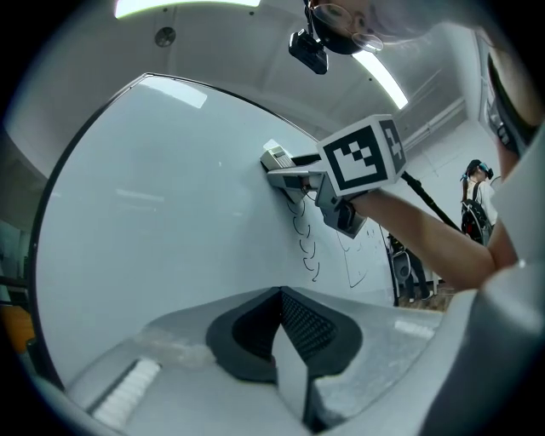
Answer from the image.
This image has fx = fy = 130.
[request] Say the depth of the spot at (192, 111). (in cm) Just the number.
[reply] 17.3
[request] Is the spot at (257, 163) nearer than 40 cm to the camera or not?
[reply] Yes
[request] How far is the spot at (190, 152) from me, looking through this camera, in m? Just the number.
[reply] 0.155
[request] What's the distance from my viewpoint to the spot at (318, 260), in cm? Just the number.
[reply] 23.6
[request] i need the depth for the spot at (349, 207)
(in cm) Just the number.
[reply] 17.2
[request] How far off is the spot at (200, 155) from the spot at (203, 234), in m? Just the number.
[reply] 0.118
